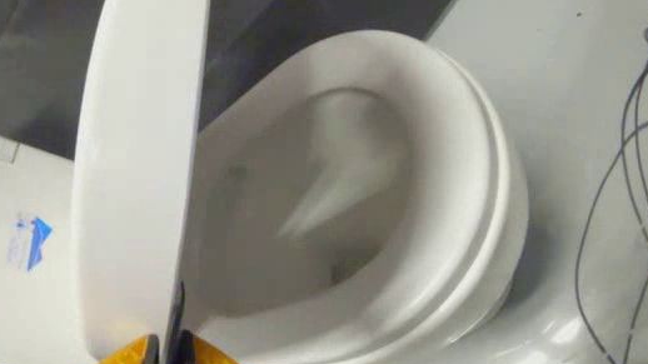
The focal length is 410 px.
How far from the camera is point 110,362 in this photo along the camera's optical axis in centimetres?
10.4

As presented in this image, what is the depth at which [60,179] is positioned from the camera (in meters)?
0.467

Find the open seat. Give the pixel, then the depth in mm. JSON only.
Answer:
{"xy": [429, 219], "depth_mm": 225}

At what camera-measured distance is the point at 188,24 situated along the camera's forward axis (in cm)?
10.7

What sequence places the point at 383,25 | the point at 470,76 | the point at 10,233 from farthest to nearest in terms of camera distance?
the point at 383,25 > the point at 10,233 > the point at 470,76

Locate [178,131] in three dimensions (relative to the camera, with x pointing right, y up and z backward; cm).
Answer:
(-3.9, 1.6, -10.4)

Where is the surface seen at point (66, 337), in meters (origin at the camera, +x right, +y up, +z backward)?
(-0.276, -0.209, -0.367)

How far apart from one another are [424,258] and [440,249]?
11 mm

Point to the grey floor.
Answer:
(567, 31)

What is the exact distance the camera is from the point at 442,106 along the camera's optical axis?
23.7 centimetres

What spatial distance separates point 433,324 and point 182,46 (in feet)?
0.662

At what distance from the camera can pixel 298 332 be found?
0.845ft

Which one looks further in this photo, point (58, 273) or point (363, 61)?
point (58, 273)

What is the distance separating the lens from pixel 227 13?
62.1 centimetres

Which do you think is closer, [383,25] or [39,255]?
[39,255]

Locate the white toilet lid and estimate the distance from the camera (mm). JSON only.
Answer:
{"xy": [141, 131], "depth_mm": 102}

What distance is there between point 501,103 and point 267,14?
1.417 ft

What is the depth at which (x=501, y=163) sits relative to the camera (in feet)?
0.716

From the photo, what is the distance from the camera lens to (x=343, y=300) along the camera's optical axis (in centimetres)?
24.8

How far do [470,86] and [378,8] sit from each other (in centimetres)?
57.0
